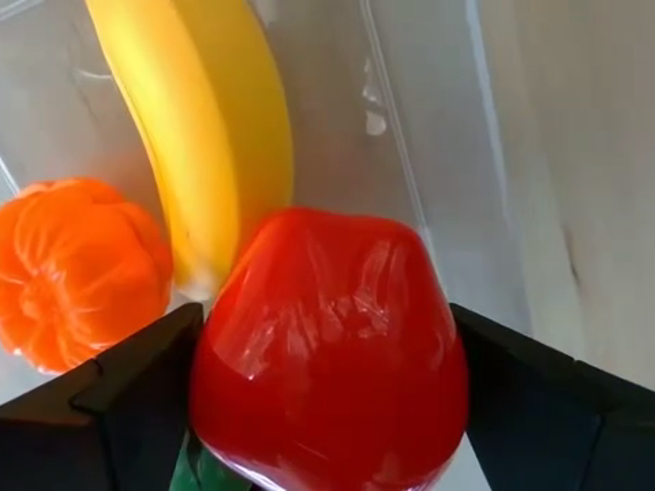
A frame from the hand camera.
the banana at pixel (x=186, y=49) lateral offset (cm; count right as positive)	-2.9
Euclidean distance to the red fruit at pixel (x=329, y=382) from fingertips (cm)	3.7
